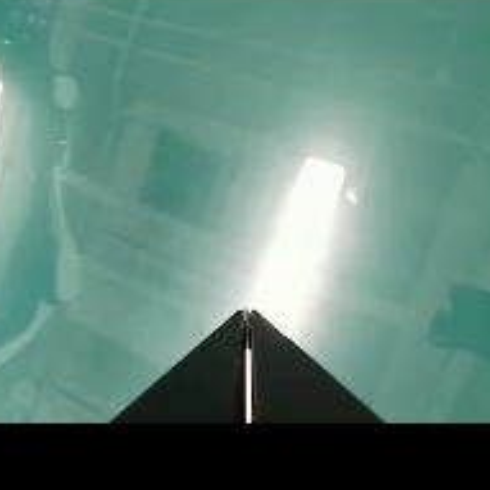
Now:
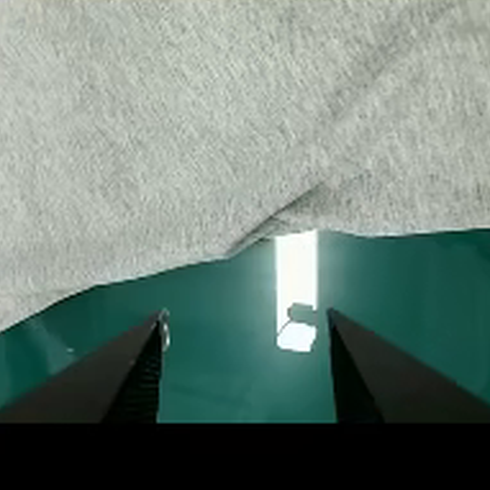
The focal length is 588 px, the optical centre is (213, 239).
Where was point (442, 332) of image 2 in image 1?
out of view
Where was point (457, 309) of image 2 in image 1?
out of view
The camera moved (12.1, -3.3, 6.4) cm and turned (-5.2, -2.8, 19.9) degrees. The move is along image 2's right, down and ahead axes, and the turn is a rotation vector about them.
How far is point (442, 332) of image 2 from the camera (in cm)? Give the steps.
Same point in image 1: out of view, so can't triangulate
Estimated depth ≈ 25.9 cm
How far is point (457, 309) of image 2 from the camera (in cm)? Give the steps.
Same point in image 1: out of view, so can't triangulate
Estimated depth ≈ 25.4 cm
